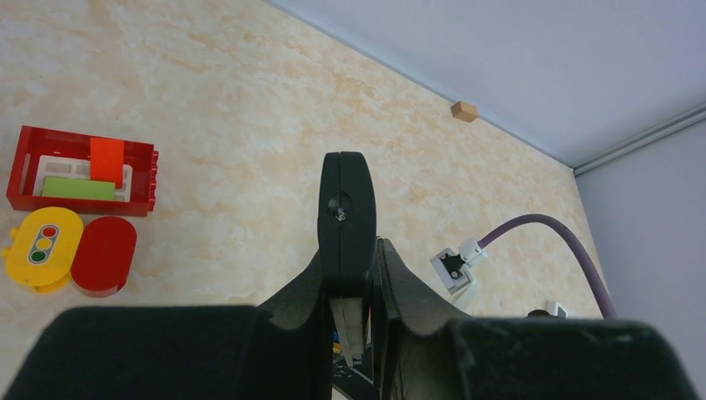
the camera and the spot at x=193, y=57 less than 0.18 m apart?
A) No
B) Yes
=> A)
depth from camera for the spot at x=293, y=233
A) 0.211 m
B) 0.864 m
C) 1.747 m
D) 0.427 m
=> D)
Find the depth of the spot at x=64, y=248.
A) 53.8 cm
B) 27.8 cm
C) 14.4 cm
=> B)
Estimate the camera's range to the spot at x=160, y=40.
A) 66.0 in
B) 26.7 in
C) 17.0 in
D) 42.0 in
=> C)
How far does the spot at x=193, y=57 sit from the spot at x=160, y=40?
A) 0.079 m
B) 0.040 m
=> B)
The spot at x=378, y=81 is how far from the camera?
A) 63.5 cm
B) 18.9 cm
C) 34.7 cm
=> A)
